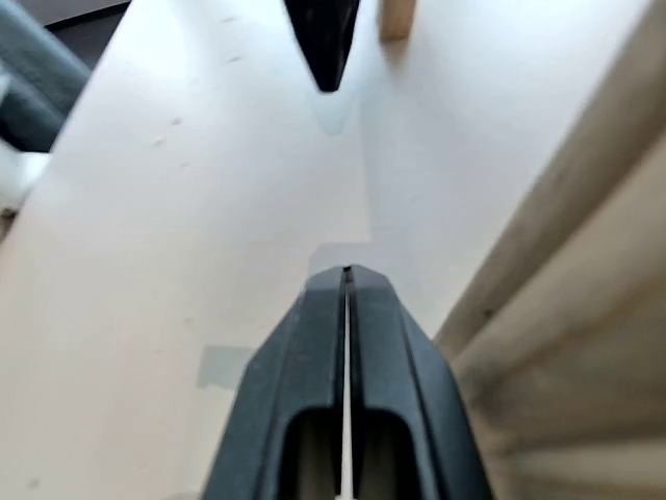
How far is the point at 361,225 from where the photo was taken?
142 mm

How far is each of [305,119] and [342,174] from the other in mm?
42

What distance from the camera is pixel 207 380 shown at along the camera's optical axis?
0.131 metres

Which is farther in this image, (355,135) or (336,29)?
(355,135)

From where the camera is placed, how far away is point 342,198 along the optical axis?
0.149 metres

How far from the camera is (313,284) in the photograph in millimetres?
80

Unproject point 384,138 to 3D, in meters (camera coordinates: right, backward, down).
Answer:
(0.023, -0.155, -0.062)

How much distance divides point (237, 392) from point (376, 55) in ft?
0.603

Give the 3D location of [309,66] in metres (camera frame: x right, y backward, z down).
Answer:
(-0.011, -0.128, -0.081)

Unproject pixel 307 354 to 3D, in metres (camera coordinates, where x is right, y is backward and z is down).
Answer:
(-0.006, -0.063, 0.018)

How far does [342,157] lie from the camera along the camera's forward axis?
15.6 cm

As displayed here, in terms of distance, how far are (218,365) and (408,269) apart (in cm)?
8.9

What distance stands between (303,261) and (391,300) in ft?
0.244

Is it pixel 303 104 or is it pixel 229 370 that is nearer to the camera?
pixel 229 370

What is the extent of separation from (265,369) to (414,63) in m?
0.173

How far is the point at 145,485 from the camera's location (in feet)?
0.393

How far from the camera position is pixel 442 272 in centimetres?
12.5

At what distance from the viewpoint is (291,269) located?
5.58 inches

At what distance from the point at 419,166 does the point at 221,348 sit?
0.393 ft

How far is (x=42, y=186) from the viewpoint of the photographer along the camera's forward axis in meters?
0.195

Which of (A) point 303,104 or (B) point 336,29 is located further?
(A) point 303,104
